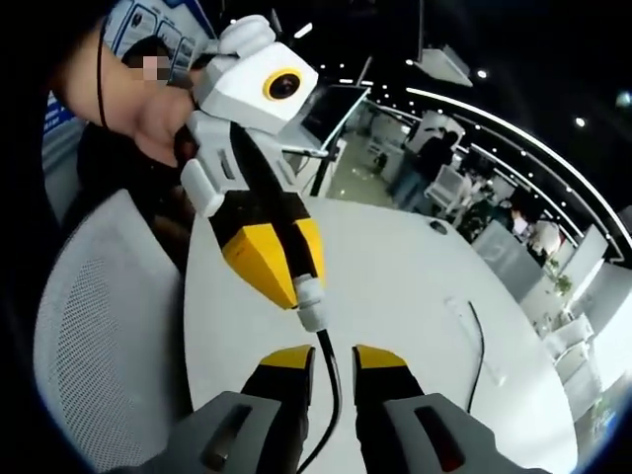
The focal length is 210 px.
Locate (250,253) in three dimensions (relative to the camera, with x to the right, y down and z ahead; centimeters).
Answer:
(-3.6, 0.4, 9.7)

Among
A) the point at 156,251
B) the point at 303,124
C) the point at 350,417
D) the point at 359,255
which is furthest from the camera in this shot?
the point at 303,124

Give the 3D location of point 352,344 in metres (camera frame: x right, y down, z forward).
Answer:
(0.043, 0.160, 0.309)

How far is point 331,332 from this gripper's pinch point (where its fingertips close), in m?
0.21

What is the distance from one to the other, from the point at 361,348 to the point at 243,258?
76 mm

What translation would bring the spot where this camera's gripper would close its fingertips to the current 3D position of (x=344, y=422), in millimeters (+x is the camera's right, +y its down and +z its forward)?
(21, 173, 76)

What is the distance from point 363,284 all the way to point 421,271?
0.756 feet

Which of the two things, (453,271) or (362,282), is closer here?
(362,282)

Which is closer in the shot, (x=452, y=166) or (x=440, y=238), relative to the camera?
(x=440, y=238)

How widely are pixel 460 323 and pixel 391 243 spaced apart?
1.025ft

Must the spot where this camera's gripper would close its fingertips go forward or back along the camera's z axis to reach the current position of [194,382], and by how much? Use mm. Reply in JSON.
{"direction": "forward", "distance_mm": 51}

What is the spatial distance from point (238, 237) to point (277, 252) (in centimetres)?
2.2

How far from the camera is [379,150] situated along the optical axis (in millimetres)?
4104

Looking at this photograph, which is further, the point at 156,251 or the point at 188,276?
the point at 188,276

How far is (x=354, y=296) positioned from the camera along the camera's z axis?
1.293 feet

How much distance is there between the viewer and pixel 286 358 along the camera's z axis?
84 mm

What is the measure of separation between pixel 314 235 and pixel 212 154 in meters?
0.08

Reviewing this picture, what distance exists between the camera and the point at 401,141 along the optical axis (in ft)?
13.07

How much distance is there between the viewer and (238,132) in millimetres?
133

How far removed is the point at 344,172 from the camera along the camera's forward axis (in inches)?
139.79

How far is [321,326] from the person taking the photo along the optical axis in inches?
4.24

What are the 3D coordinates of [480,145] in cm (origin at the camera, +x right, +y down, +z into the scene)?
(322.9, -207.2, 309.3)

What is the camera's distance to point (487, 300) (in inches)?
22.47

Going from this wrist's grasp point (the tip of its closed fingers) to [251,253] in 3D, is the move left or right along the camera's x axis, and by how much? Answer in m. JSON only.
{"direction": "left", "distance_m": 0.040}

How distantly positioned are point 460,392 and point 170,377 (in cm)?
49.4

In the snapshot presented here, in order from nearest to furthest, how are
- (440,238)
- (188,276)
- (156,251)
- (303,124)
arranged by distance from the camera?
(156,251) → (188,276) → (303,124) → (440,238)

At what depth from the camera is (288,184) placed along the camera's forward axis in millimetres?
146
